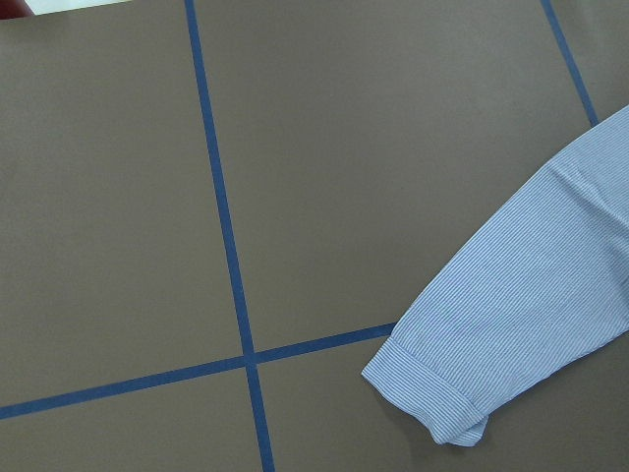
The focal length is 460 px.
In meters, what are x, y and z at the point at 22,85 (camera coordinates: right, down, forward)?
(-0.298, -0.156, 0.462)

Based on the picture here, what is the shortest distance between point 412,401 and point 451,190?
206mm

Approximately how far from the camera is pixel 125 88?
468 millimetres

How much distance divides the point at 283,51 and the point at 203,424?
37.6cm

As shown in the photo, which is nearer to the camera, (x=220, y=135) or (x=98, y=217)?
(x=98, y=217)

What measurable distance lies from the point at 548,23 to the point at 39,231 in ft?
1.903

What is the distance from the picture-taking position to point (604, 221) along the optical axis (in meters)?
0.456

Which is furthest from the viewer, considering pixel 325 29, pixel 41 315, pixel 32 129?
pixel 325 29

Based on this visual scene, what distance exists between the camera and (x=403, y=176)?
0.459 m

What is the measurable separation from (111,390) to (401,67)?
425 mm

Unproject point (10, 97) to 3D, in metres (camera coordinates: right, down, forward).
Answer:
(-0.307, -0.142, 0.458)

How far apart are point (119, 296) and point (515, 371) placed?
0.363 metres

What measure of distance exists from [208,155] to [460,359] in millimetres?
306

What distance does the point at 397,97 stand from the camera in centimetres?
48.1

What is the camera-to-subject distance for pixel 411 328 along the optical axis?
0.419 metres

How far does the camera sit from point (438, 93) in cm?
48.5

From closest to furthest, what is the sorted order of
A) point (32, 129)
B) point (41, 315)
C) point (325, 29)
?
point (41, 315) → point (32, 129) → point (325, 29)

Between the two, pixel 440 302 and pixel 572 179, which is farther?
pixel 572 179

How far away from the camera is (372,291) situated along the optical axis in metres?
0.429

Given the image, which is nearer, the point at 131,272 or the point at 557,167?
the point at 131,272

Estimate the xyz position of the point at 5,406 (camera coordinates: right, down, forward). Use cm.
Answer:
(-26.4, 14.3, 38.8)

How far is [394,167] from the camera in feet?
1.511

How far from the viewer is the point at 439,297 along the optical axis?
42.7 cm
